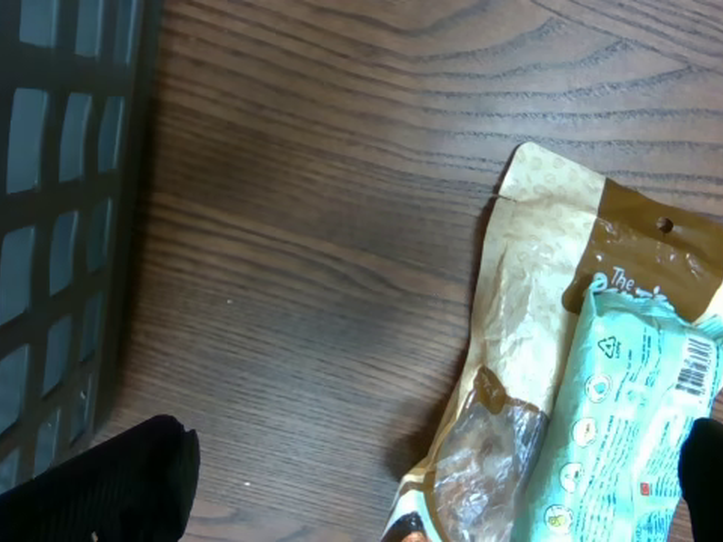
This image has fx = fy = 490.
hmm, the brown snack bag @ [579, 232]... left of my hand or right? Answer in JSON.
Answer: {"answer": "right"}
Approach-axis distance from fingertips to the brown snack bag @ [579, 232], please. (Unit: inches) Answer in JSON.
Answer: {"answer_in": 5.1}
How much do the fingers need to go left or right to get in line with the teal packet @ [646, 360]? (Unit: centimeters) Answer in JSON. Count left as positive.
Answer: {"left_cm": -9.5}
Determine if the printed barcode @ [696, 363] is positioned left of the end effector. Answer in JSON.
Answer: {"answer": false}
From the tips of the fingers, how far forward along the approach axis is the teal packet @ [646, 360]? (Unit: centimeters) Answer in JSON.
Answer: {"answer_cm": 9.8}
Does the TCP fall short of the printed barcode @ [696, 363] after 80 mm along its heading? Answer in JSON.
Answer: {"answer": true}
